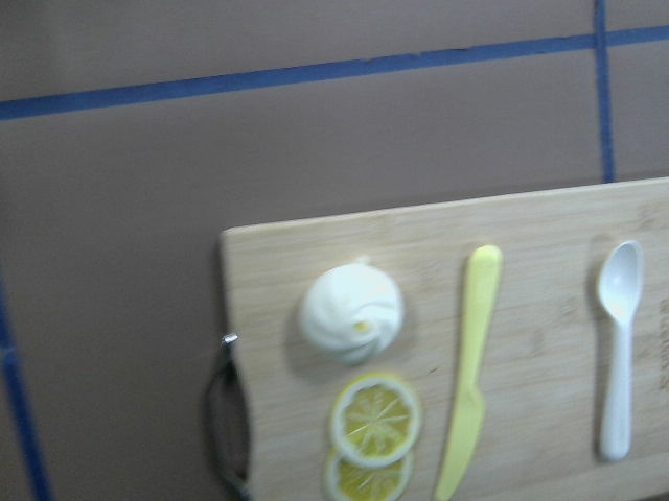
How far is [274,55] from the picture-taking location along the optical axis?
0.295 m

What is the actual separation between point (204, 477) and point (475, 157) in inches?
10.97

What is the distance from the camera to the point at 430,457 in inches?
12.87

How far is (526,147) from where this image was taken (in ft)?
1.091

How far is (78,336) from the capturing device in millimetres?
294

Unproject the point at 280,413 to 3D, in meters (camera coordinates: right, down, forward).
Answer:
(-0.034, 0.102, 0.305)

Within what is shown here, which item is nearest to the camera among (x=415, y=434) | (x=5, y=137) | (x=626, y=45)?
(x=5, y=137)

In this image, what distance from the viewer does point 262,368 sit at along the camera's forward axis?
0.301m

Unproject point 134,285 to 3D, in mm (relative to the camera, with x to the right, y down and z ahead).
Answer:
(-122, 20, 297)

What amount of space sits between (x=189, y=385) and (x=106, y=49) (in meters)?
0.208

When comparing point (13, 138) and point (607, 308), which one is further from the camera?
point (607, 308)

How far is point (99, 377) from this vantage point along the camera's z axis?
0.299 m

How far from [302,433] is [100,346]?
0.448 ft

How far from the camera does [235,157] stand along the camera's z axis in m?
0.298

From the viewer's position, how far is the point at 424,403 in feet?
1.057

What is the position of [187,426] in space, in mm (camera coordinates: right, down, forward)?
(-95, 112, 313)

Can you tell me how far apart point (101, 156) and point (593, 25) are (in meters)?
0.332

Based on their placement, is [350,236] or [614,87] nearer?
[350,236]

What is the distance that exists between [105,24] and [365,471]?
1.030 ft

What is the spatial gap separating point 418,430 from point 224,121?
23.3 cm

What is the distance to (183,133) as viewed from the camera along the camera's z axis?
0.291m

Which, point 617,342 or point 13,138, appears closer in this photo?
point 13,138

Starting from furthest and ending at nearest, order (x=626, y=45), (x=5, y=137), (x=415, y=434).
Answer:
(x=626, y=45)
(x=415, y=434)
(x=5, y=137)
